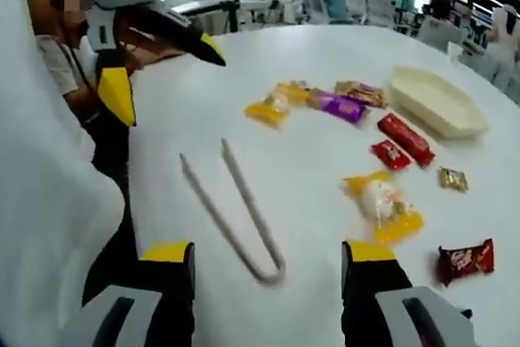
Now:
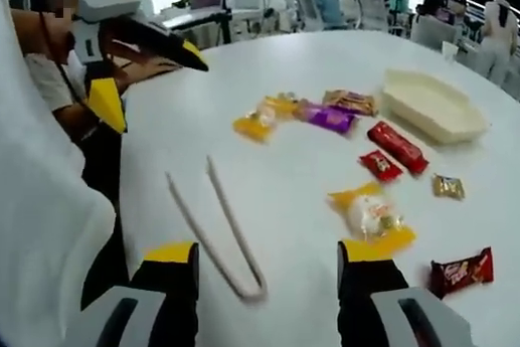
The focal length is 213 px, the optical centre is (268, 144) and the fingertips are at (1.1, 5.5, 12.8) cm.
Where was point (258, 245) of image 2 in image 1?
[276, 228]
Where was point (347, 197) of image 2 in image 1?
[360, 182]
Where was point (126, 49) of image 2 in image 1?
[141, 38]
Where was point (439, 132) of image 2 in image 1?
[444, 127]
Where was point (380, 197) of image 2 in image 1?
[391, 184]
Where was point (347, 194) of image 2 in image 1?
[360, 179]
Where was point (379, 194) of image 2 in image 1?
[390, 181]
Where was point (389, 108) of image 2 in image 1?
[398, 101]
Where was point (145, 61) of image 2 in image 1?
[160, 51]
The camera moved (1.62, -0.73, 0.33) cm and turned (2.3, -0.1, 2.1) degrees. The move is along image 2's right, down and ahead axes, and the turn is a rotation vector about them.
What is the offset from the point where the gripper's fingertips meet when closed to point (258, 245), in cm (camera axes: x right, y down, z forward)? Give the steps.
Match in image 1: (276, 228)
Lens distortion: small
With the camera's turn undone = (276, 228) rotated by (-2.3, 0.1, -2.1) degrees = (280, 238)
Disparity in x = 280 − 258 = 22 px
Pixels from centre = 280 − 268 = 12 px
Depth = (focal length × move right − pixels from centre × move ahead) ÷ disparity = (213 × 1.62 − 12 × 0.33) ÷ 22 = (345.06 − 3.96) ÷ 22 = 341.1 ÷ 22 = 15.5 cm
Right of the camera ≈ -0.8 cm
Down from the camera ≈ 8.0 cm
From the fingertips = (right, down, depth) − fingertips = (-0.8, 8.0, 15.5) − (1.1, 5.5, 12.8) = (-1.9, 2.5, 2.7) cm
Between the fingers? no
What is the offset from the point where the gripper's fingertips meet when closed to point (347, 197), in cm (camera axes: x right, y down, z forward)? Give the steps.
Match in image 1: (360, 182)
Lens distortion: too large to triangulate
Estimated depth ≈ 16.6 cm
Right of the camera ≈ 6.6 cm
Down from the camera ≈ 4.4 cm
From the fingertips = (right, down, depth) − fingertips = (6.6, 4.4, 16.6) − (1.1, 5.5, 12.8) = (5.5, -1.1, 3.8) cm
Between the fingers? no
